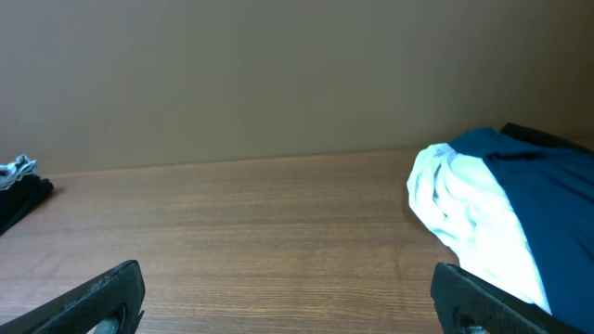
What's the z-distance of the surface at 197,92 from the camera? Roughly is fine.
Answer: 0.59 m
Could you estimate how far the surface at 284,270 is from the camera? Roughly is fine.
Answer: 0.35 m
How far off is the surface at 181,66 from whoever took this picture? Roughly is fine.
Answer: 0.57 m
Could you tell me how far apart the surface at 417,208 and the surface at 354,272 really are? Roughly is fine.
Answer: 0.13 m
Depth order question: does the surface at 176,129 come after the surface at 354,272 going away from the camera? (yes/no)
Answer: yes
Does the camera see the surface at 130,227 at a greater distance than the surface at 417,208? (yes/no)
Answer: yes
What is the true 3D distance from the surface at 284,270 to the surface at 181,66? Roughly is fine.
Answer: 0.43 m
